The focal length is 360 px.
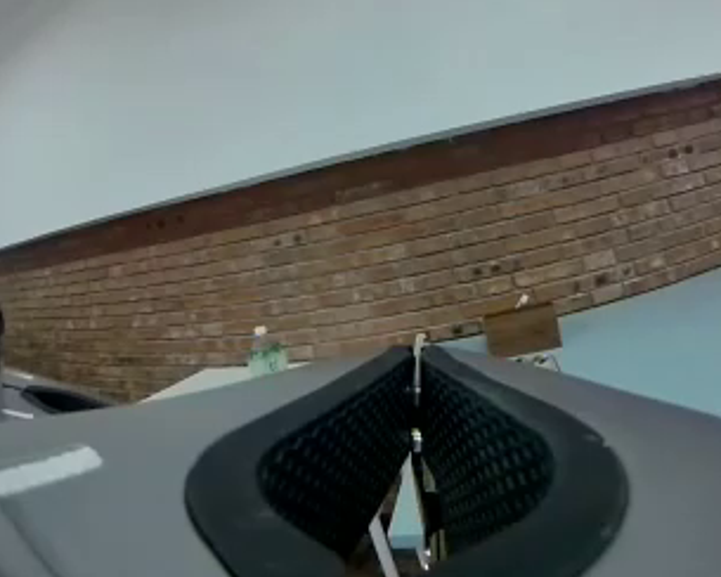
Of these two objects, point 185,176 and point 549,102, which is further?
point 185,176

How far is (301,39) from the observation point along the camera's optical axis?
101.2 cm

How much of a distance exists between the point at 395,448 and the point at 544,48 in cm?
116.2

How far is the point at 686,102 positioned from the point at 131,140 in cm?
215.4

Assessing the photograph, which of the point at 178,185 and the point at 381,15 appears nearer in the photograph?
the point at 381,15

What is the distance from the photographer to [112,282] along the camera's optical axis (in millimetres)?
1587

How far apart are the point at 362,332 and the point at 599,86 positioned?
43.79 inches

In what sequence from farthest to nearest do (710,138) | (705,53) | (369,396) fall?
(710,138)
(705,53)
(369,396)

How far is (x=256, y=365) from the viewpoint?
1020mm

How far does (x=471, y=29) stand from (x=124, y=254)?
5.622 feet

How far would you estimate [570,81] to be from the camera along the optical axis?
2.668 feet

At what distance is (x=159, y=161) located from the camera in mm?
1251

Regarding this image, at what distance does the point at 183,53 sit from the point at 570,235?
1.598 metres

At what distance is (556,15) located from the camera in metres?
0.774

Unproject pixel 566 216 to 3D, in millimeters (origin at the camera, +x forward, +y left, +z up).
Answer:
(1015, -659, 204)

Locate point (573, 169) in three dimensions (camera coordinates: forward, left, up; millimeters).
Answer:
(979, -690, 357)

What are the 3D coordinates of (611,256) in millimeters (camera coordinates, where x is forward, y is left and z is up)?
(996, -805, 61)

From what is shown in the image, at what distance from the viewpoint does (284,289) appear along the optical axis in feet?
4.338

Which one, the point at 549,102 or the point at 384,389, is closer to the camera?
the point at 384,389

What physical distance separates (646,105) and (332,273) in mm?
1255

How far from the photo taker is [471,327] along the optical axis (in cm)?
116.0

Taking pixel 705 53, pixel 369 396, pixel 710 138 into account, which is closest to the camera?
pixel 369 396

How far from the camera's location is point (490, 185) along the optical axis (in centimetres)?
106.6
